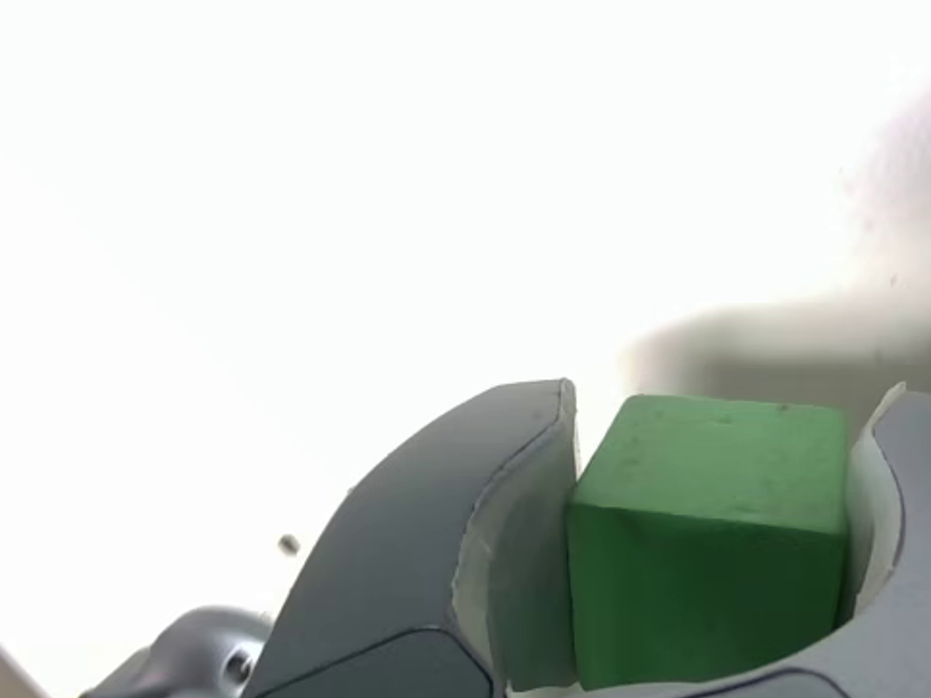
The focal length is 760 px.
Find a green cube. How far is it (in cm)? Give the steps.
Position in the image: (714, 536)
Endpoints: (569, 541), (847, 541)
Span in pixels = 847 − 569 = 278 px
Actual span ≈ 3.9 cm
Distance = focal length × actual span ÷ span in pixels = 760 × 3.9 ÷ 278 = 10.7 cm
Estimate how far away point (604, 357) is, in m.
0.20
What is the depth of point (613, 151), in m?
0.17
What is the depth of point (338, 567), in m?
0.08
